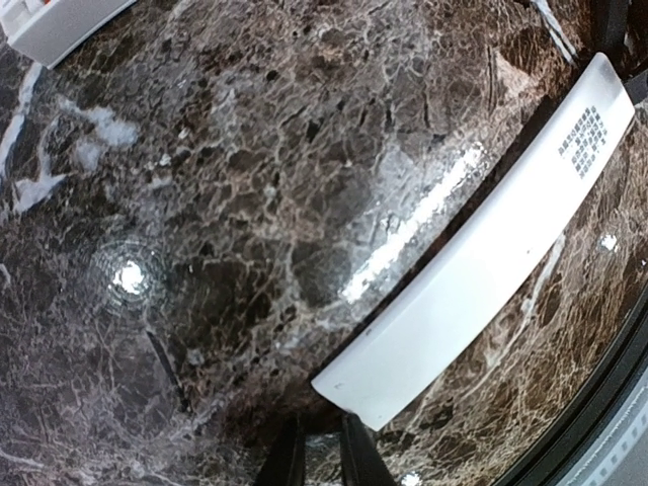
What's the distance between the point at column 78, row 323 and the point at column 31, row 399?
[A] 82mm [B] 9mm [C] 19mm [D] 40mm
D
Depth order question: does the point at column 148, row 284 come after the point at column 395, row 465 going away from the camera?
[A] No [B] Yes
A
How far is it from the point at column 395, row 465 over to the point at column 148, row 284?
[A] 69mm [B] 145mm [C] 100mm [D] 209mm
C
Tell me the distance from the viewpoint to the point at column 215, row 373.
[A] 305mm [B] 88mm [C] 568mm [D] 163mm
B
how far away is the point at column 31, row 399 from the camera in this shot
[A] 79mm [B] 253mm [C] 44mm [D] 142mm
A
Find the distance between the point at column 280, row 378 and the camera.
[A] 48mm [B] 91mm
B
